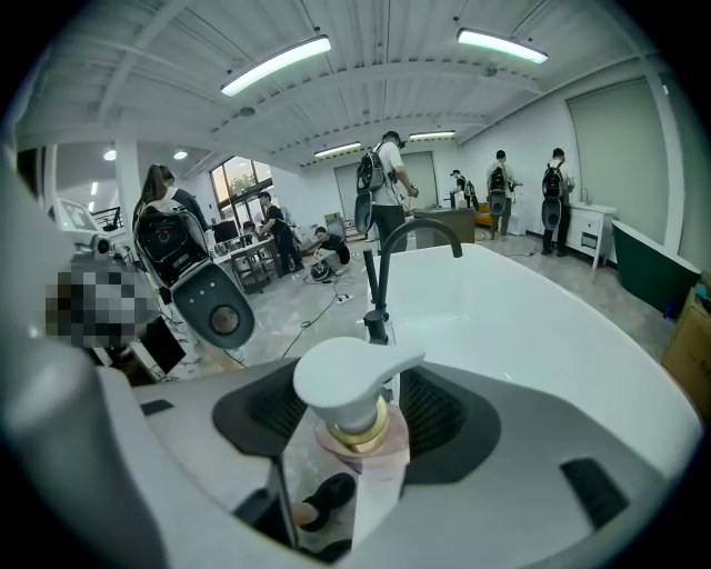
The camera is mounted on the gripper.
Q: How much farther than point x=399, y=230 is point x=473, y=141 from the camera? Roughly is fine.
A: 316 cm
Q: Camera-to-point x=506, y=218 range? Roughly is fine.
A: 267 cm
Q: What's the z-distance of point x=318, y=138 from the camera? Roughly is fine.
A: 332 cm
Q: Need to know if point x=488, y=355 is further from the camera than point x=344, y=320. Answer yes or no.
A: no
Q: How much distance separates the camera from point x=257, y=302? Roughly is fine.
A: 228 cm
